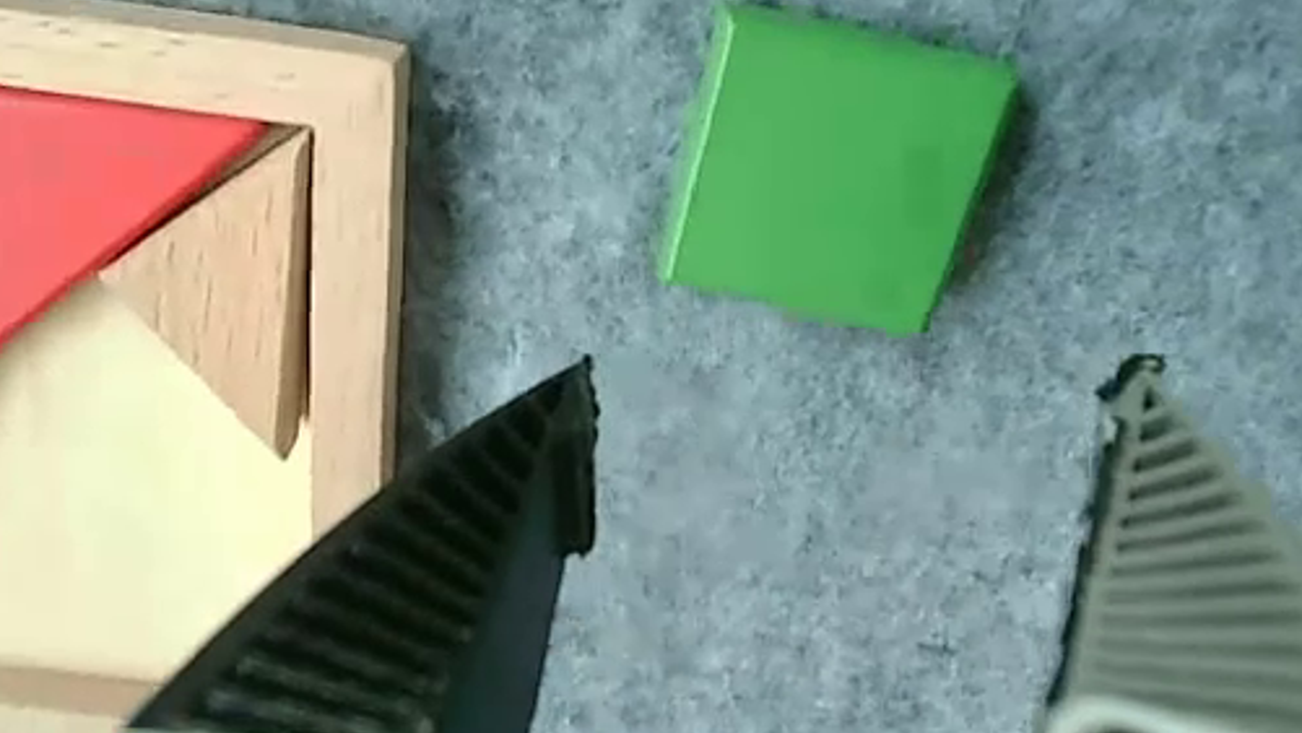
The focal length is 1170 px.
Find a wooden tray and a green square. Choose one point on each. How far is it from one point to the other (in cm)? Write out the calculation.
Wooden tray: pixel (362, 256), depth ≈ 14.5 cm
Green square: pixel (843, 165), depth ≈ 13.7 cm
Offset in the image plane ≈ 5.9 cm
Depth offset = 14.5 − 13.7 = 0.8 cm
Total distance = √(offset in the image plane² + depth offset²) = √(5.9² + 0.8²) = 6.0 cm
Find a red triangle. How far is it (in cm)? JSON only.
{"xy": [6, 214], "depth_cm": 14.2}
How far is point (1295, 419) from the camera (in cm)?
16.3
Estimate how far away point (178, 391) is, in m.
0.162
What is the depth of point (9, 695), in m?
0.182
